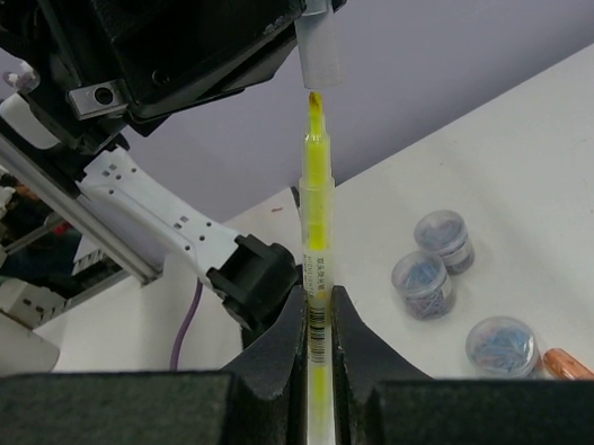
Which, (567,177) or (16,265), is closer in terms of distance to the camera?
(567,177)

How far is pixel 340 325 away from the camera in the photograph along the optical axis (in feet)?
0.353

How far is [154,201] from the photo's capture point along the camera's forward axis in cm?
49.5

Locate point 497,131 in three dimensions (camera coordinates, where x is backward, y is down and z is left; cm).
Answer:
(-62.9, -13.3, -29.2)

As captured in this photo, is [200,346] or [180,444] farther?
[200,346]

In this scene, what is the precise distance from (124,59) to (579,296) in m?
0.442

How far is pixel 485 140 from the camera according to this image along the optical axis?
630 millimetres

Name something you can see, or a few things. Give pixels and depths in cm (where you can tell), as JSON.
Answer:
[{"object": "clear cap", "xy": [320, 47]}, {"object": "thin yellow highlighter pen", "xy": [315, 199], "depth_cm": 13.0}]

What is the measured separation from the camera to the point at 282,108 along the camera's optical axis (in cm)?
69.6

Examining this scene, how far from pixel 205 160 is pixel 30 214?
939 millimetres

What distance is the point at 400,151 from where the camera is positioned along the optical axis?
2.339 feet

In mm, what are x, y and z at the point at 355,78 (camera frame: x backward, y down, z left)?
(-683, -222, -90)

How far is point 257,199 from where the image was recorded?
0.789 m

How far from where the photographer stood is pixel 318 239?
5.31 inches

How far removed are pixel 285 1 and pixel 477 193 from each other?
20.67 inches

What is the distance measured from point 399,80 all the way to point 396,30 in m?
0.076

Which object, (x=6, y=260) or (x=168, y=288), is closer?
(x=168, y=288)

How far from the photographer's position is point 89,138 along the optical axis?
283mm
